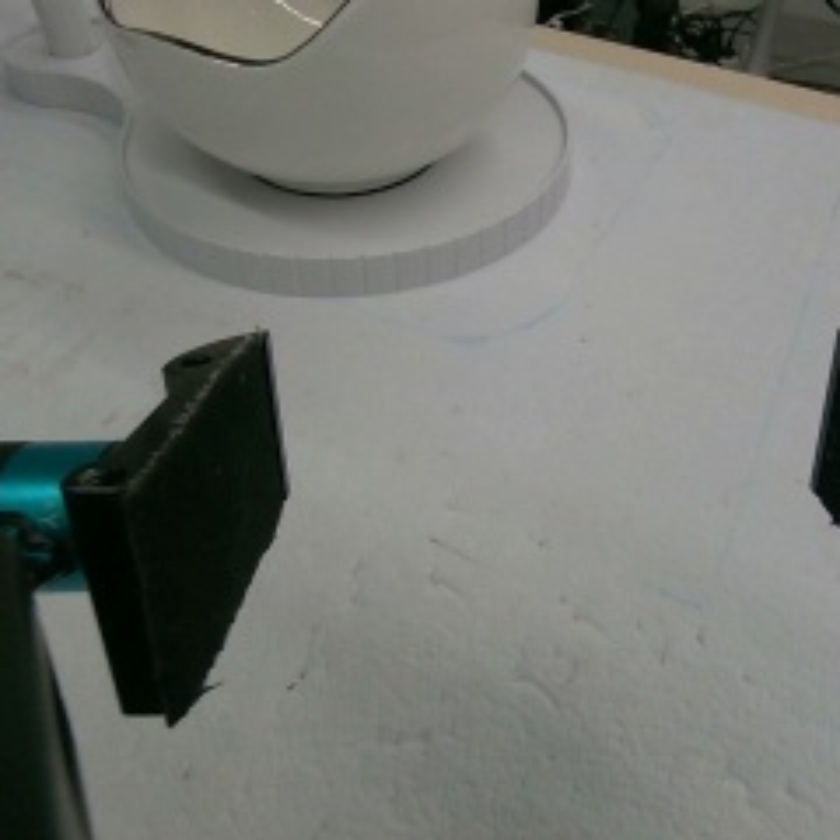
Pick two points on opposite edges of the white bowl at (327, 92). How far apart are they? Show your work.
Physical span ≈ 10.9 cm
Opposite edges: (138, 96), (502, 96)
Span in pixels = 502 − 138 = 364 px
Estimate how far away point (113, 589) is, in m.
0.073
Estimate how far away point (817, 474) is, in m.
0.117
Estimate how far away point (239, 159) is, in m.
0.234
